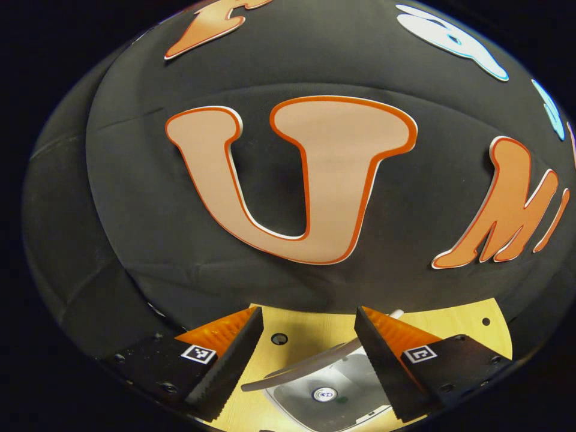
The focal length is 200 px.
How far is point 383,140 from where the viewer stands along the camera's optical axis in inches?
6.23

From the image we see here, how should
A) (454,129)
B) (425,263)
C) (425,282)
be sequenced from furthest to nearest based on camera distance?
1. (425,282)
2. (425,263)
3. (454,129)

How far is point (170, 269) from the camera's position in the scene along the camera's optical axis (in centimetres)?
41.8

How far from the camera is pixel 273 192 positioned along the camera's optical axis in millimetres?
263

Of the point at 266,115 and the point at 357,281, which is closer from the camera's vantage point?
the point at 266,115

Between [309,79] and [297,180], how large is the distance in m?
0.148

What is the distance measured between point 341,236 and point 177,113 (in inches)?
12.73

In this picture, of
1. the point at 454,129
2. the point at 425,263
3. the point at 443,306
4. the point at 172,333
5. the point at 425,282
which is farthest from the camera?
the point at 172,333

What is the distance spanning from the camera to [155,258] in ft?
1.284

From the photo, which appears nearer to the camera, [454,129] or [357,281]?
[454,129]

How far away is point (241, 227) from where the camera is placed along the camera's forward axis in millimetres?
320

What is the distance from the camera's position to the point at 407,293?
0.376m

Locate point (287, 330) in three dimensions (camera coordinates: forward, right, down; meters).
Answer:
(0.569, -0.013, 0.459)

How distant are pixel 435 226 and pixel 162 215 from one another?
497mm

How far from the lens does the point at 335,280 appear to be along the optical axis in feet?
1.231

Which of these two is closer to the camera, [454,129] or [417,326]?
[454,129]

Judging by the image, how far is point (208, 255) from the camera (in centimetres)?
38.9

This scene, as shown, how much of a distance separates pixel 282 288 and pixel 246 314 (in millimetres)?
320

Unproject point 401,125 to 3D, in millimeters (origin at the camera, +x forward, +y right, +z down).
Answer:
(139, 103, -99)

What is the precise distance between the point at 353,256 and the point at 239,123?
29.0cm

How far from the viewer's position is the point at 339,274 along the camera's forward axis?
0.355 metres

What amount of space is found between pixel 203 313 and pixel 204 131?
0.669 metres

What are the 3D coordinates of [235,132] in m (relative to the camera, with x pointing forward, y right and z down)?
(0.216, -0.068, -0.118)
